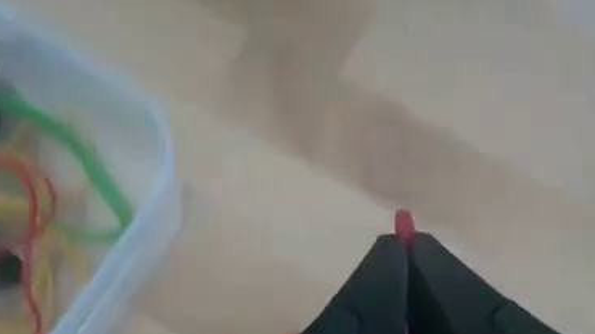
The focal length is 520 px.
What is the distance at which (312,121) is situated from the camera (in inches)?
9.89

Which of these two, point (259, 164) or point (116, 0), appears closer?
point (259, 164)

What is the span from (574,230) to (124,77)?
226 mm

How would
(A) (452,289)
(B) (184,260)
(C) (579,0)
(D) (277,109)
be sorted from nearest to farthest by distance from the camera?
(A) (452,289)
(B) (184,260)
(D) (277,109)
(C) (579,0)

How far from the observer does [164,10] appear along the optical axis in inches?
10.47

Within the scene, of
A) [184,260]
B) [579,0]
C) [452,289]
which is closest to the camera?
[452,289]

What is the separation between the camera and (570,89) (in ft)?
0.85

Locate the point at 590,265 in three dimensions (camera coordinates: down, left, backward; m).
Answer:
(0.047, -0.140, -0.234)

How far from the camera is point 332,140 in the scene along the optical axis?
0.25 m

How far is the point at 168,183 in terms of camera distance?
0.784 feet

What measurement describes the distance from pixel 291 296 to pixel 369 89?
0.11 m

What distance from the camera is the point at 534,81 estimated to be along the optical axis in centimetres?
26.1

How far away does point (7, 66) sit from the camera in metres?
0.25

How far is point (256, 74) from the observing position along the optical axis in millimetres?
257

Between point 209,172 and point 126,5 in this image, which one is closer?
point 209,172

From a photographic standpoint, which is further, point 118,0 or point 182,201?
point 118,0

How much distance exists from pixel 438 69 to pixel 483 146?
0.149ft

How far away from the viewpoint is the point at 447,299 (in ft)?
0.24

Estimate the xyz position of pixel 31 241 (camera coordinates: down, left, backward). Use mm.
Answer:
(29, 103, -213)

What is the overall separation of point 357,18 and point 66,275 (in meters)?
0.18

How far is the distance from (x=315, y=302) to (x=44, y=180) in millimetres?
121

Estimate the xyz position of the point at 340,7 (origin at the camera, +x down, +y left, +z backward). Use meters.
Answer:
(-0.082, -0.022, -0.270)

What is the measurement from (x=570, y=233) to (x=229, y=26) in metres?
0.20
